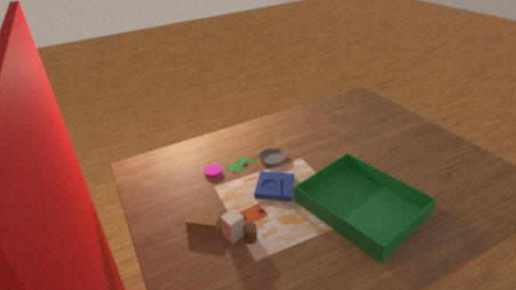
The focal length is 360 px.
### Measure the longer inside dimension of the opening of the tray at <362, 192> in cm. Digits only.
27.3

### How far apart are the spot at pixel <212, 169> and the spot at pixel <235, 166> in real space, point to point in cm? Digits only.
8.0

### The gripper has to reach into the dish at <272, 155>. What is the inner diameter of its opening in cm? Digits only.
8.5

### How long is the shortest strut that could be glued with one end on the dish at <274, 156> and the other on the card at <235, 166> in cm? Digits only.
1.8

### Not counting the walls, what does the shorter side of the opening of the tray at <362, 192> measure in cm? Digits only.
22.3

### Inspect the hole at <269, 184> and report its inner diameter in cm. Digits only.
5.0

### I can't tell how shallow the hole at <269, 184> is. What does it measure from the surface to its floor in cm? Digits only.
0.4

